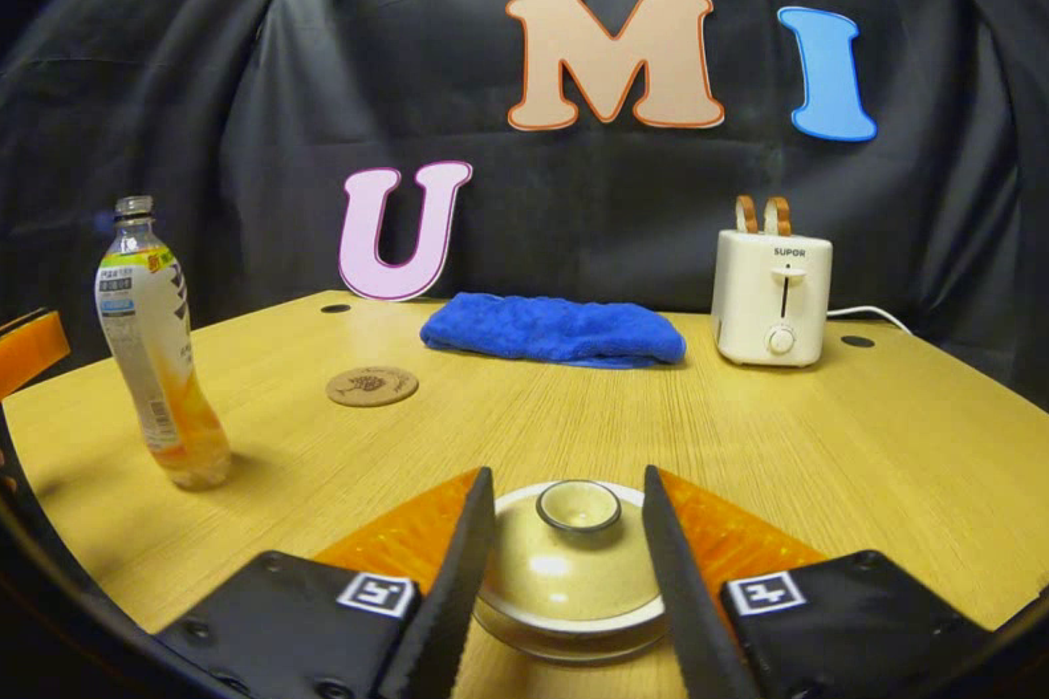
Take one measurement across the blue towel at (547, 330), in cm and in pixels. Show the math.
Real size ~ 32.7 cm
Edge pixels: (428, 322), (683, 341)
Size in the image = sqrt((683 - 428)**2 + (341 - 322)**2) = 256 px
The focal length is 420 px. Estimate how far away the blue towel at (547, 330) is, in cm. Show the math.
Distance from the camera = focal length * real size / size in the image = 420 * 32.7 / 256 = 53.6 cm
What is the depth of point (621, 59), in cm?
62.4
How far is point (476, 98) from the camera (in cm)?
70.8
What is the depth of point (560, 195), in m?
0.73
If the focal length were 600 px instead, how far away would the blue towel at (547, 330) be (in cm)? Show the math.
Distance from the camera = focal length * real size / size in the image = 600 * 32.7 / 256 = 76.6 cm
